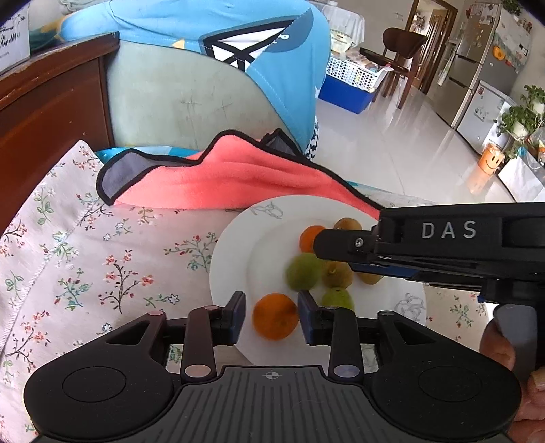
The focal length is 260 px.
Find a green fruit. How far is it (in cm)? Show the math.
Position in the image: (303, 271)
Opposite edges: (285, 271), (321, 271)
Size in the image = 321 - 285 = 36 px
Real size ≈ 2.9 cm
Distance from the camera = focal length * real size / size in the image = 260 * 2.9 / 36 = 20.9 cm
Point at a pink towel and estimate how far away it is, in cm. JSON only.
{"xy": [237, 174], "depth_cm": 26.5}
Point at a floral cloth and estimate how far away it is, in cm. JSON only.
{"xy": [84, 266], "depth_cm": 18.9}
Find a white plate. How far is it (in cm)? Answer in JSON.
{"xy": [254, 249], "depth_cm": 22.9}
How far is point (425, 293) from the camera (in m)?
0.24
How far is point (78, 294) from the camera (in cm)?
17.0
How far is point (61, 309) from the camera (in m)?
0.16
